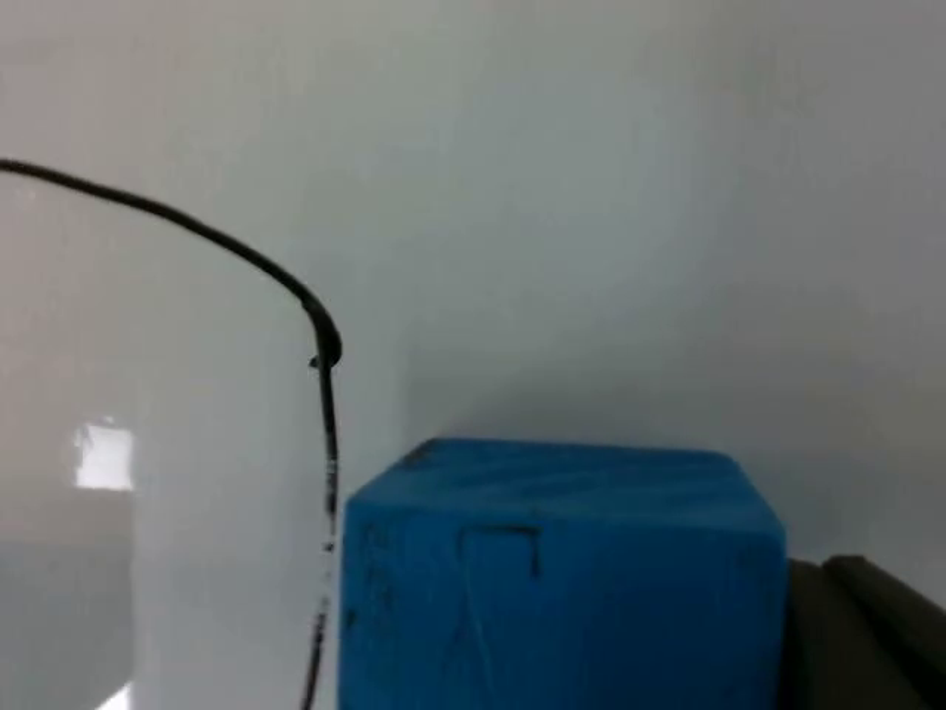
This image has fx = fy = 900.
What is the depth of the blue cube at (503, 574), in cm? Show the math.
Actual size ~ 4.9 cm
Opposite edges: (342, 574), (787, 574)
Apparent size = 787 - 342 = 445 px
Distance = focal length * actual size / apparent size = 900 * 4.9 / 445 = 9.9 cm
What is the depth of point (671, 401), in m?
0.146
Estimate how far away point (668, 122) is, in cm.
14.3
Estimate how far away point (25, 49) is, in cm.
16.2
